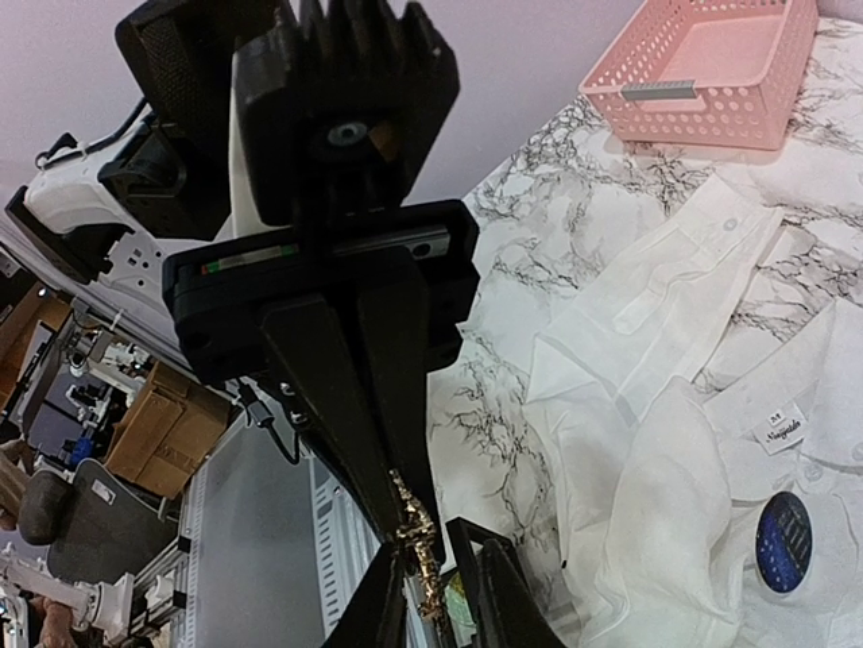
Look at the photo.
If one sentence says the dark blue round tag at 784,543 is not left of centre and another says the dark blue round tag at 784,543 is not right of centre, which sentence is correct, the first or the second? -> The first
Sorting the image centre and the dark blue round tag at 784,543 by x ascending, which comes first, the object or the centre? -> The centre
